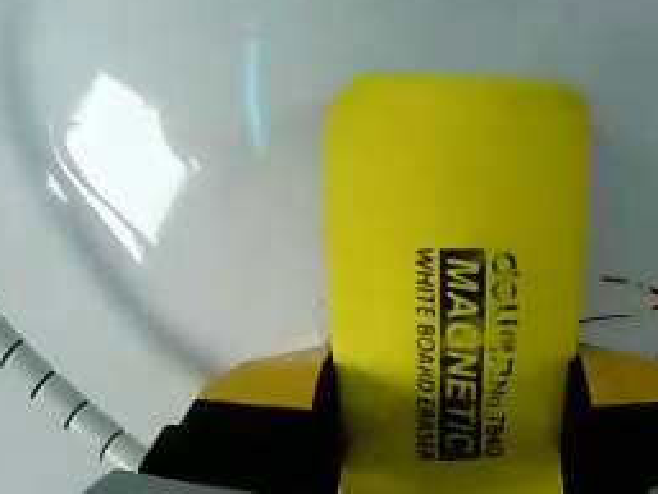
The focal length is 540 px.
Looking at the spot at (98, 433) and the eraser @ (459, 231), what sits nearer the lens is the eraser @ (459, 231).
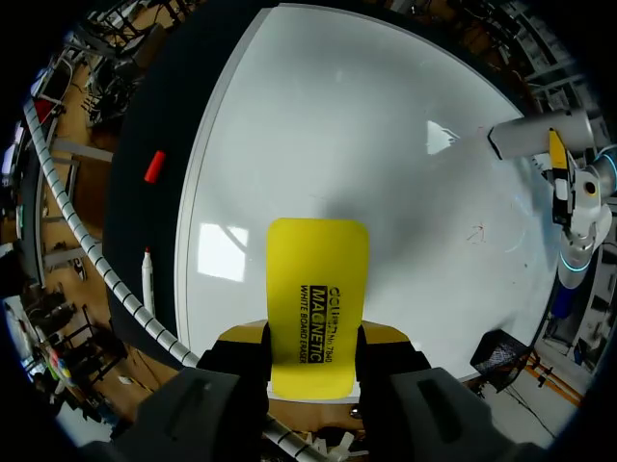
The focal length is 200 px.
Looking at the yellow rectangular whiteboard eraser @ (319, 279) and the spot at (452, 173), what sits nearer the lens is the yellow rectangular whiteboard eraser @ (319, 279).
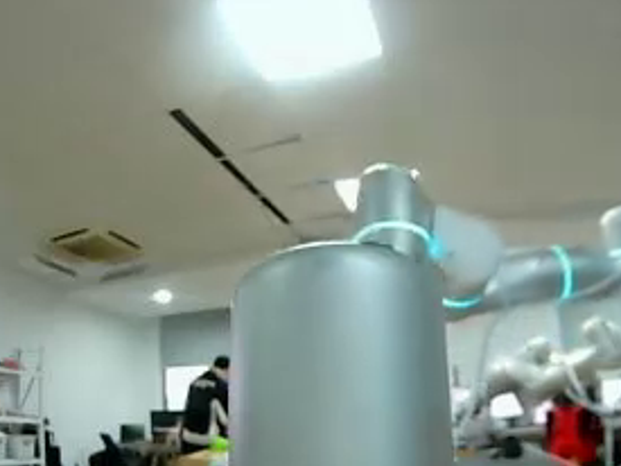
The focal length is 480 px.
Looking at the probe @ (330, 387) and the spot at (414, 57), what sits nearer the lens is the probe @ (330, 387).
